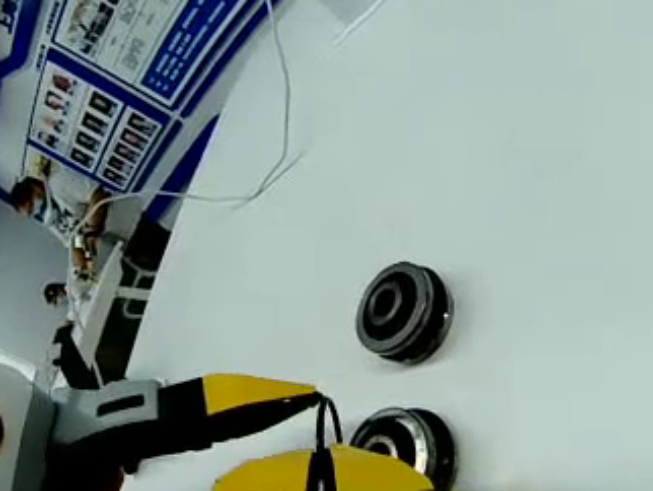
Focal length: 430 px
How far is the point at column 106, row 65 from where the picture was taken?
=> 2.41 m
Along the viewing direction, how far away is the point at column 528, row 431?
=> 0.12 m
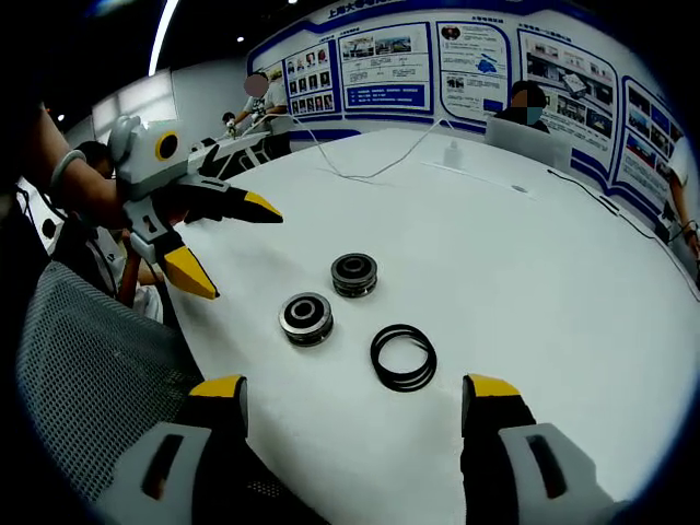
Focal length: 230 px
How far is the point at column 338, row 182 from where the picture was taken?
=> 0.44 m
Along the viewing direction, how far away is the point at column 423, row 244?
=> 0.26 m
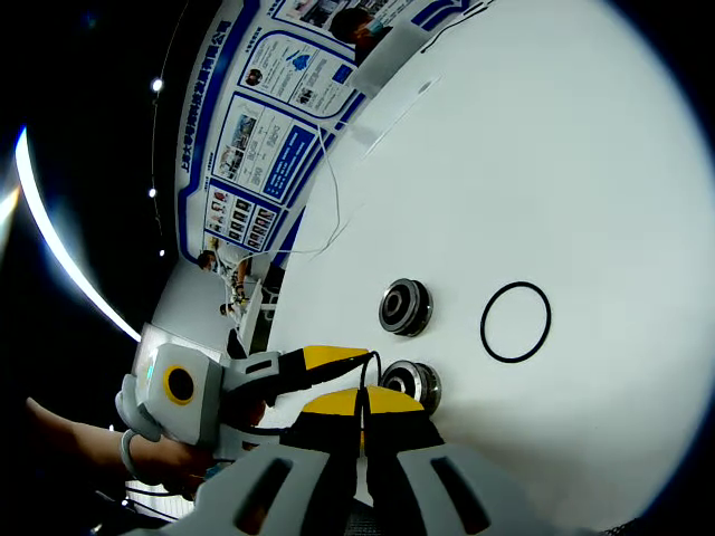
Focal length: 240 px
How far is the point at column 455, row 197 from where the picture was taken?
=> 0.19 m
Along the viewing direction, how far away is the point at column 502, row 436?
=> 0.08 m
